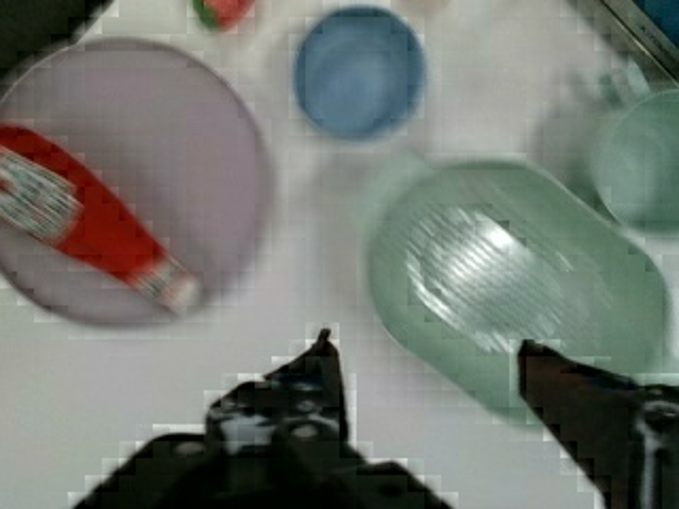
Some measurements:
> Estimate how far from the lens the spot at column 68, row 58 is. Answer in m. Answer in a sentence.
That's 0.543 m.
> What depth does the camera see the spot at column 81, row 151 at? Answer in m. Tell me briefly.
Roughly 0.544 m.
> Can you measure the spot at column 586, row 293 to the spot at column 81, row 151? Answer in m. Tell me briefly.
~0.446 m
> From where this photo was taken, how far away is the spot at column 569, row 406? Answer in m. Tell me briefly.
Estimated at 0.158 m.
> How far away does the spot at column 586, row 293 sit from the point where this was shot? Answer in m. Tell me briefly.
Approximately 0.572 m.
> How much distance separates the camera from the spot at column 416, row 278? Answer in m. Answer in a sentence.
Its depth is about 0.563 m.
